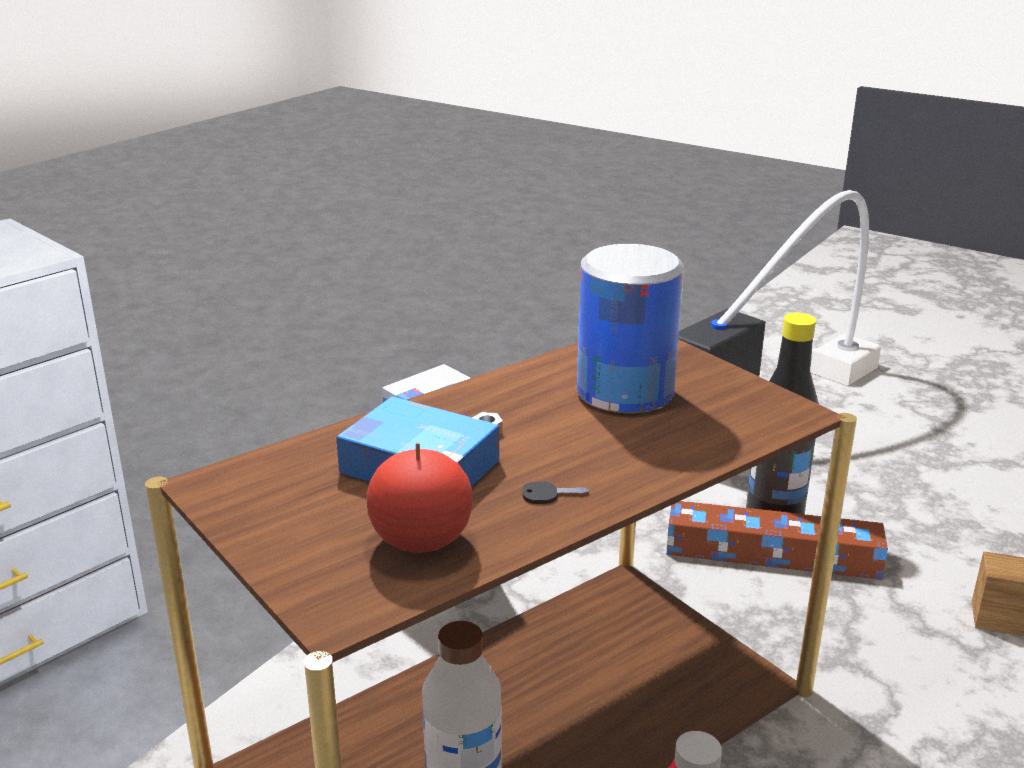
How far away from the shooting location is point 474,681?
2.465ft

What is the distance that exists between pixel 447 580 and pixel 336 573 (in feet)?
0.214

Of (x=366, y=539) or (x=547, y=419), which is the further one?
(x=547, y=419)

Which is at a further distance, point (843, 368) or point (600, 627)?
point (843, 368)

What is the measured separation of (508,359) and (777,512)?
2.264 meters

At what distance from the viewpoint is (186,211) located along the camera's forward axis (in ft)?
15.117

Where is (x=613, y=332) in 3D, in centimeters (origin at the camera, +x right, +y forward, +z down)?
(7.2, 78.9, -3.7)

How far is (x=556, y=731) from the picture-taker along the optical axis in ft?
2.912

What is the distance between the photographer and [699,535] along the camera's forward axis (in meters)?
1.093

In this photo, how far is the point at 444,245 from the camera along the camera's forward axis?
424.8cm

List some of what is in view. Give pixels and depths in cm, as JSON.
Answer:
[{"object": "box", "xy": [411, 427], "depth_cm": 74.4}, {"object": "can", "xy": [629, 328], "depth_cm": 78.4}]

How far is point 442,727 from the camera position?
29.82 inches

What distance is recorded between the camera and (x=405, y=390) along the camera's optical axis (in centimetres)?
98.8

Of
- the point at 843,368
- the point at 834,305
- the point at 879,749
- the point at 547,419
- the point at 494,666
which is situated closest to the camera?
the point at 547,419

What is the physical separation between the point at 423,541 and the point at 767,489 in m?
0.568

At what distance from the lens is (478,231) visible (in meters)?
4.394

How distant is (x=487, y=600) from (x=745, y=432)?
0.355m

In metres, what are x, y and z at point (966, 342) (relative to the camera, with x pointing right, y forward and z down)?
(0.640, 1.567, -0.058)
